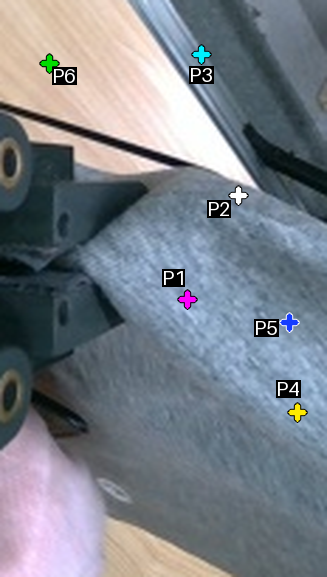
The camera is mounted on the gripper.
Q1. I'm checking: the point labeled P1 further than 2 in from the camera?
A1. Yes

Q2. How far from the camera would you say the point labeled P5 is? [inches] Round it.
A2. 4 in

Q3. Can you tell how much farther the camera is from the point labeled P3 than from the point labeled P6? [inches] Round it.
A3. 36 in

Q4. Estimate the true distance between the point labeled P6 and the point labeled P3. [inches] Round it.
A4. 39 in

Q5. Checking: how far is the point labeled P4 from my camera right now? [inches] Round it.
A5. 4 in

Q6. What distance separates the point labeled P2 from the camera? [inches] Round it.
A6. 4 in

